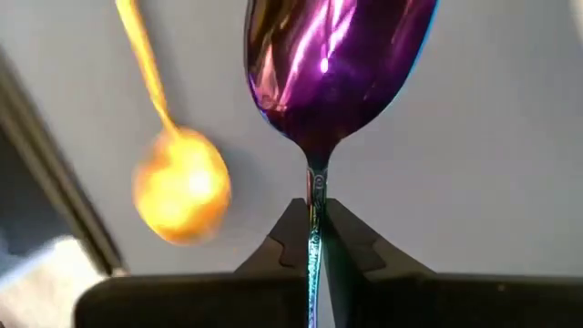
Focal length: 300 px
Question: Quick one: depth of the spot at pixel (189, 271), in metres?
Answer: approx. 0.192 m

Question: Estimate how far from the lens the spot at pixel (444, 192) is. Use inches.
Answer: approx. 5.8 in

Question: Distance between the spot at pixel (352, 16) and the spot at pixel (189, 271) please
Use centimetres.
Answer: approx. 18.0 cm

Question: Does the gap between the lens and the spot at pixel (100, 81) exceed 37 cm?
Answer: no

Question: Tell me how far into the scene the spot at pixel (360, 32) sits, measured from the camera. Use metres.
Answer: approx. 0.071 m

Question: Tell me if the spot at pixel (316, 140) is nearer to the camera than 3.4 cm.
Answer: no

